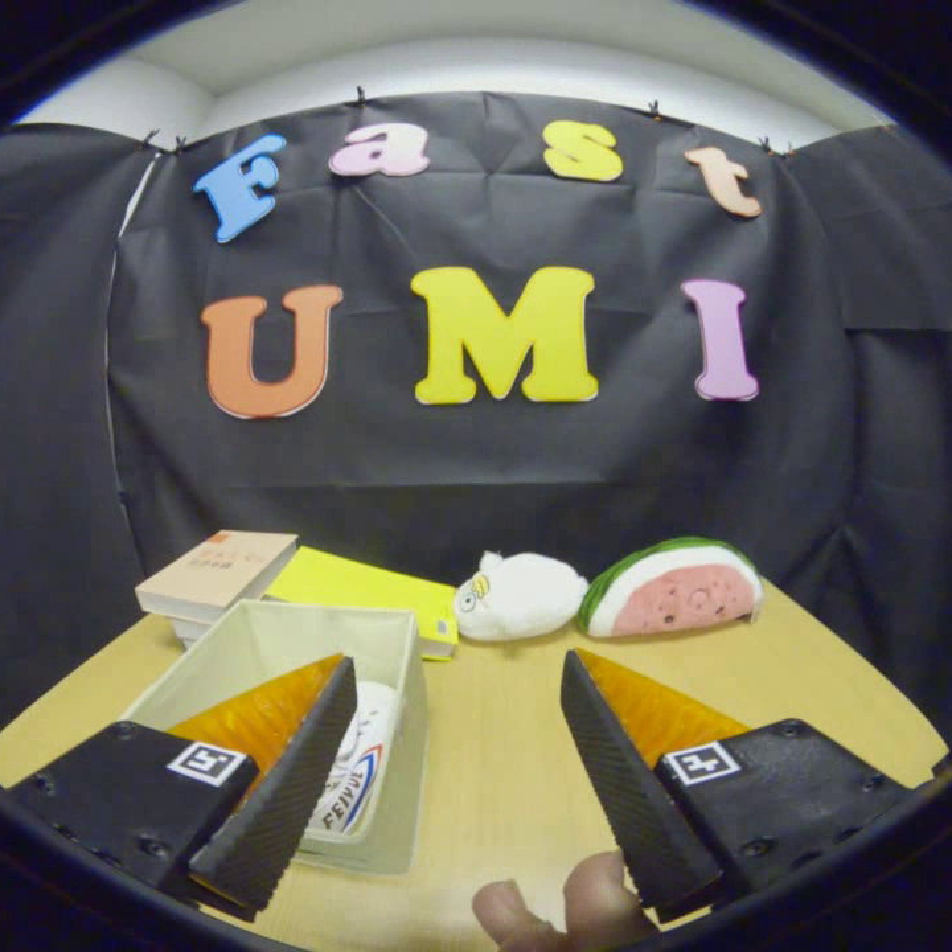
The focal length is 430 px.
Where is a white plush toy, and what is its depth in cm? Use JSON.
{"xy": [518, 599], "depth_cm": 53.3}
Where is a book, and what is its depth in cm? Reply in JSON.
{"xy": [324, 579], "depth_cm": 55.2}
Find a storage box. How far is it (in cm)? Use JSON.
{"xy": [266, 639], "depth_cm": 38.9}
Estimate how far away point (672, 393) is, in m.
0.755
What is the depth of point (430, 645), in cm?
51.3
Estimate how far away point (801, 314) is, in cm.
68.9
